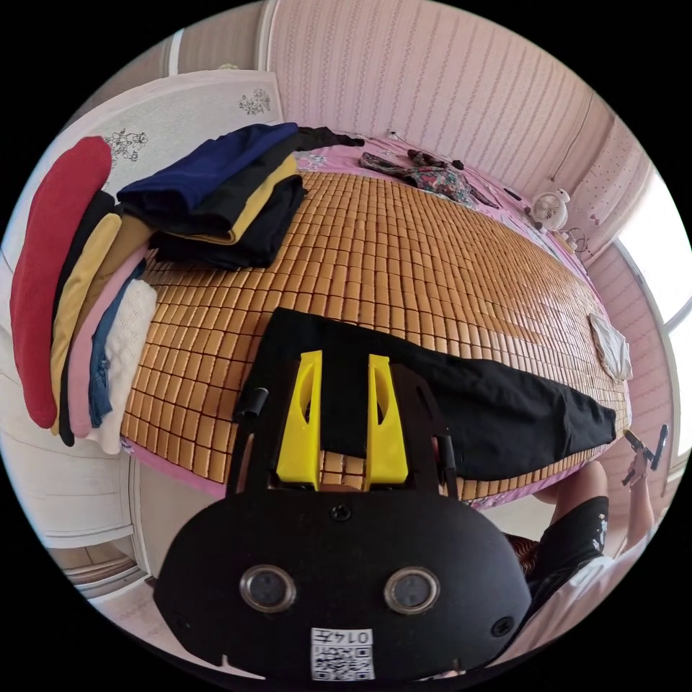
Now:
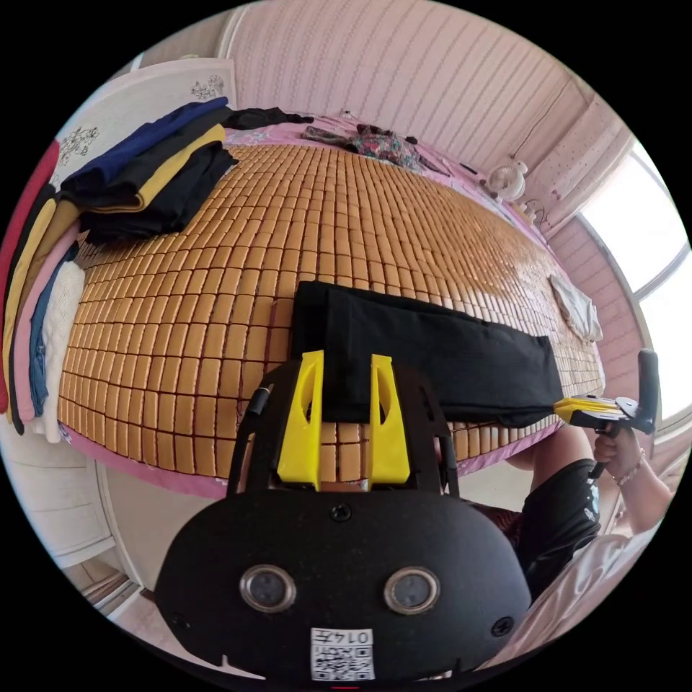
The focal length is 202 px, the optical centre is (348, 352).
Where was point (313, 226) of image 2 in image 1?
[395, 278]
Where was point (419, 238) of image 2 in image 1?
[482, 289]
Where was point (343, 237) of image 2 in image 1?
[422, 291]
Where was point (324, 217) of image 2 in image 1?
[402, 267]
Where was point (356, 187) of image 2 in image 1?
[424, 231]
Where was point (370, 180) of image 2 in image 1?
[434, 221]
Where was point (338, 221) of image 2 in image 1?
[415, 273]
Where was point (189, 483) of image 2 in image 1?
hidden
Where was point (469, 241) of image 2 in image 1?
[521, 286]
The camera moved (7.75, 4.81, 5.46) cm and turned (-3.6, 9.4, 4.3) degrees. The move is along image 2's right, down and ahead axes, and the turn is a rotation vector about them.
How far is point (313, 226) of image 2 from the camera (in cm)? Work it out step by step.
Match in image 1: (395, 278)
Lens distortion: too large to triangulate
Depth by eye ≈ 30.2 cm
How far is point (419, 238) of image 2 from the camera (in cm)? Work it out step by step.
Match in image 1: (482, 289)
Lens distortion: too large to triangulate
Depth by eye ≈ 37.1 cm
